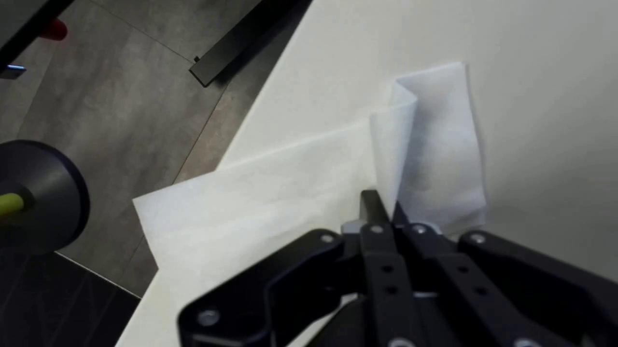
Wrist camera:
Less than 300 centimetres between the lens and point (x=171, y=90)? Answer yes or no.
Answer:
yes
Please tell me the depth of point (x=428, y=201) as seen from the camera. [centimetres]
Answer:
17.5 centimetres.
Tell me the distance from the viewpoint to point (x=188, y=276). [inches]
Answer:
Maybe 7.2 inches.
